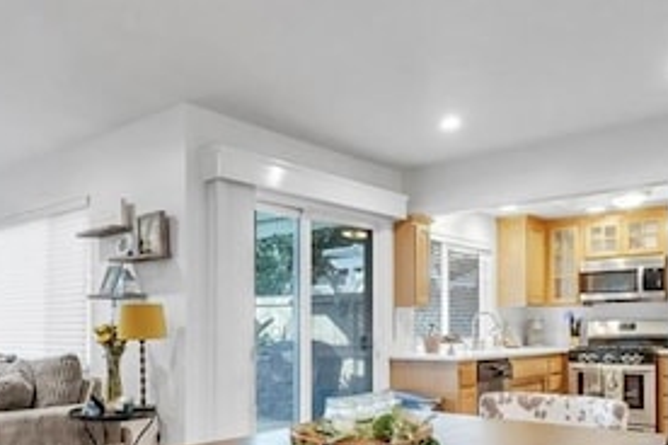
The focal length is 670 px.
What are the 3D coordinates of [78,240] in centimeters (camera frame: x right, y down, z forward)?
(-188, 14, 476)

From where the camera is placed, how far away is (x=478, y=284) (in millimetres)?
7049

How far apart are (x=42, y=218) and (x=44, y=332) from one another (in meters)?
0.89

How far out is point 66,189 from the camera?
190 inches

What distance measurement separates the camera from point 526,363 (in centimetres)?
622

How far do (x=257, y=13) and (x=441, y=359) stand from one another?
324 centimetres

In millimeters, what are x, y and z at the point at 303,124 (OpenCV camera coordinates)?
(-215, -604, 4435)

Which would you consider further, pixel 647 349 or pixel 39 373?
pixel 647 349

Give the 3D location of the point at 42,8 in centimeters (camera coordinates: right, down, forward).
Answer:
(-122, -87, 282)

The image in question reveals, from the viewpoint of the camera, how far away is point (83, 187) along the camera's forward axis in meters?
4.66

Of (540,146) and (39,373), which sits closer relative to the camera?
(39,373)

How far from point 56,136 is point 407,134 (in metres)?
2.40

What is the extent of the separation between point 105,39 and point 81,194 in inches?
72.0

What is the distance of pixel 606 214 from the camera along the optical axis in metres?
7.08

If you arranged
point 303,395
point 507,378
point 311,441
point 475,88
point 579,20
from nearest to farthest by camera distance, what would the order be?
point 311,441, point 579,20, point 475,88, point 303,395, point 507,378

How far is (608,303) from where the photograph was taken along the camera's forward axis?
276 inches

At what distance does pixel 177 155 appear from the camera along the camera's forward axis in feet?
13.0

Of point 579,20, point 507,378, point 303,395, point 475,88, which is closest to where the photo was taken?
point 579,20

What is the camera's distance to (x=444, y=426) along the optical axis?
2396mm

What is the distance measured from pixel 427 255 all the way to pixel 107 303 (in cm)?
257

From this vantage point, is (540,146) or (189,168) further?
(540,146)

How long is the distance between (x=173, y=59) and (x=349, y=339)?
2682 millimetres

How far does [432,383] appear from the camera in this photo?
5.32 meters
